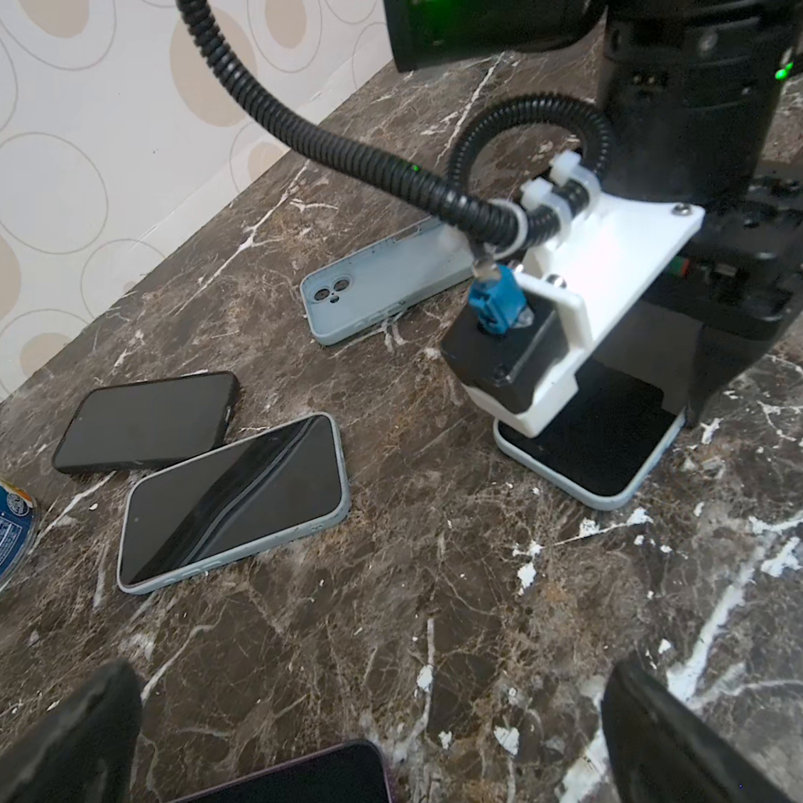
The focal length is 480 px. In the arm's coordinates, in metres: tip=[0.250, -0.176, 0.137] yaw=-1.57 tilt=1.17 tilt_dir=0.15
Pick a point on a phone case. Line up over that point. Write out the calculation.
Phone case: at (407, 267)
Going straight down, the gripper lands at: (477, 757)
Error right in the image ~ -0.008 m
Error up in the image ~ 0.298 m
Image right, in the arm's axes = (cos(yaw), sin(yaw)) = (cos(-1.57), sin(-1.57)) = (0.001, -1.000)
Image up, in the arm's axes = (-sin(yaw), cos(yaw)) = (1.000, 0.001)
Move = error right * image right + error up * image up = -0.008 * (0.001, -1.000) + 0.298 * (1.000, 0.001) = (0.298, 0.008) m
Target = tip + move = (0.250, -0.176) + (0.298, 0.008) = (0.548, -0.168) m
Distance to move = sqrt(0.298**2 + 0.008**2) = 0.298 m
Lined up already (within 0.02 m)? 0.298 >= 0.02, so no
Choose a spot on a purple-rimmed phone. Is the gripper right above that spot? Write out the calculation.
Purple-rimmed phone: at (322, 796)
Going straight down, the gripper lands at: (477, 757)
Error right in the image ~ -0.064 m
Error up in the image ~ -0.010 m
Image right, in the arm's axes = (cos(yaw), sin(yaw)) = (cos(-1.57), sin(-1.57)) = (0.001, -1.000)
Image up, in the arm's axes = (-sin(yaw), cos(yaw)) = (1.000, 0.001)
Move = error right * image right + error up * image up = -0.064 * (0.001, -1.000) + (-0.010) * (1.000, 0.001) = (-0.010, 0.064) m
Target = tip + move = (0.250, -0.176) + (-0.010, 0.064) = (0.240, -0.112) m
Distance to move = sqrt((-0.010)**2 + 0.064**2) = 0.065 m
Lined up (within 0.02 m)? 0.065 >= 0.02, so no
